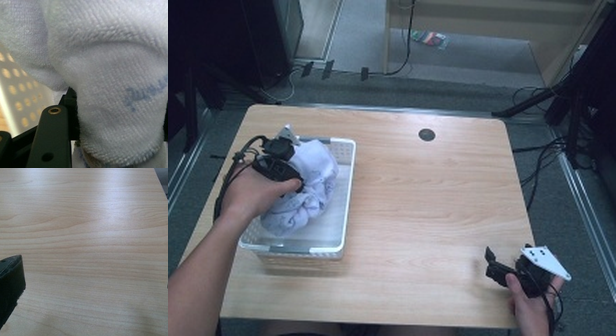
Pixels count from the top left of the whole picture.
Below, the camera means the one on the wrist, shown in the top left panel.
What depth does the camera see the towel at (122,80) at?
Approximately 6.0 centimetres.
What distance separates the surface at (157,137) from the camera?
Approximately 7.1 centimetres.
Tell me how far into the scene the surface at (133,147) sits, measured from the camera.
Approximately 6.9 centimetres.
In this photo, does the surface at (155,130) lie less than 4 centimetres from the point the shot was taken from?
No.
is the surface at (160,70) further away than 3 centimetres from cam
Yes.
